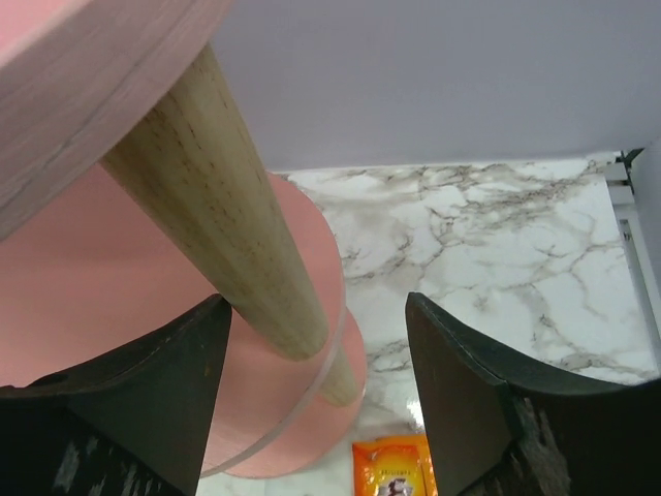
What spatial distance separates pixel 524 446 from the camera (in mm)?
59

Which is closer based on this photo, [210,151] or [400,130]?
[210,151]

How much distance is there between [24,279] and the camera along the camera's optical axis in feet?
0.569

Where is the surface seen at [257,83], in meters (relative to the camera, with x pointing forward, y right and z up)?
(0.369, -0.069, 0.152)

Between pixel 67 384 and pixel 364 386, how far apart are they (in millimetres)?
304

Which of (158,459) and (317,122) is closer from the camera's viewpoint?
(158,459)

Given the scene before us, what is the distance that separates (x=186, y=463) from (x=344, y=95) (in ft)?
1.136

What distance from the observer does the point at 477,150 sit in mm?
445

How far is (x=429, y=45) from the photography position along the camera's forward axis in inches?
12.86

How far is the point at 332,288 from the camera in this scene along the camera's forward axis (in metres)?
0.183

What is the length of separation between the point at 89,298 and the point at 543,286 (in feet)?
1.253

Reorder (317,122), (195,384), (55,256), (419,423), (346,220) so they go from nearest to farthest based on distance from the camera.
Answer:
(195,384), (55,256), (419,423), (317,122), (346,220)

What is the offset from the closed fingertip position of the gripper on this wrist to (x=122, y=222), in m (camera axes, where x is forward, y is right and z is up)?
(0.035, -0.090, 0.032)

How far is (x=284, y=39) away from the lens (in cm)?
32.4

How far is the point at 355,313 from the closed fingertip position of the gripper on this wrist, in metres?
0.264

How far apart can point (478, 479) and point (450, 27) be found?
1.060ft

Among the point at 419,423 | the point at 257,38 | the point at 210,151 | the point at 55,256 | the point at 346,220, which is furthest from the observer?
the point at 346,220

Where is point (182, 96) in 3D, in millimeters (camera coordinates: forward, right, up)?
(70, -26, 27)

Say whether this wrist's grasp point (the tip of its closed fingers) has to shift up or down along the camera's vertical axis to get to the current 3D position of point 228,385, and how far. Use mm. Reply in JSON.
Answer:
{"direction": "down", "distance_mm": 33}

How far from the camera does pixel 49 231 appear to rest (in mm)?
180

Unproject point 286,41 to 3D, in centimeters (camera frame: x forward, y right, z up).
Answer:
(32.6, -3.8, 16.8)

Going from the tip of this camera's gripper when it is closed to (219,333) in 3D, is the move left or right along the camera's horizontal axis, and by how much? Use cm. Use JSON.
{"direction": "left", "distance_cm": 3.1}

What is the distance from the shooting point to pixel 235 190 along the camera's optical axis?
3.58 inches

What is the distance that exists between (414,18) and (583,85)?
0.173m

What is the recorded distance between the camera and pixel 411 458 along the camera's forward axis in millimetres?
333

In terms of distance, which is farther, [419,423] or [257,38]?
[419,423]

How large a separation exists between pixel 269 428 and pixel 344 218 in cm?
31.5
